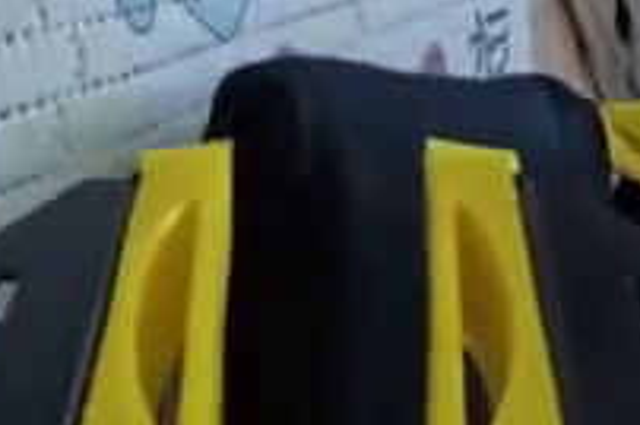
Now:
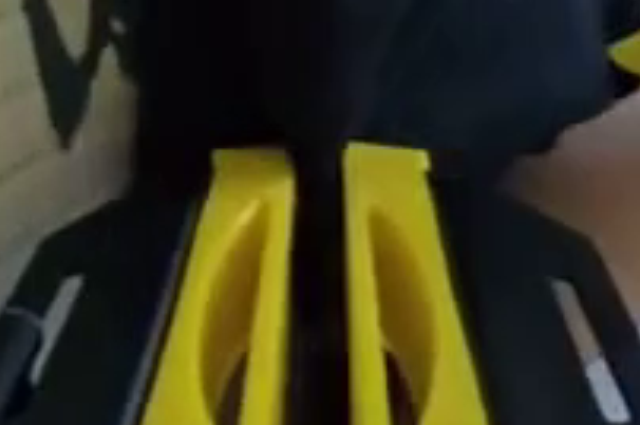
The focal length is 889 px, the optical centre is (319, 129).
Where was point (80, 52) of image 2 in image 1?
out of view
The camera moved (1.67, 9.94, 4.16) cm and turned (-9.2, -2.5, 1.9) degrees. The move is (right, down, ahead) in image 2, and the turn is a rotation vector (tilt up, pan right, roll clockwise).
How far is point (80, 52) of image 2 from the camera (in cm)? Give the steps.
Match in image 1: out of view, so can't triangulate
Depth by eye ≈ 16.6 cm
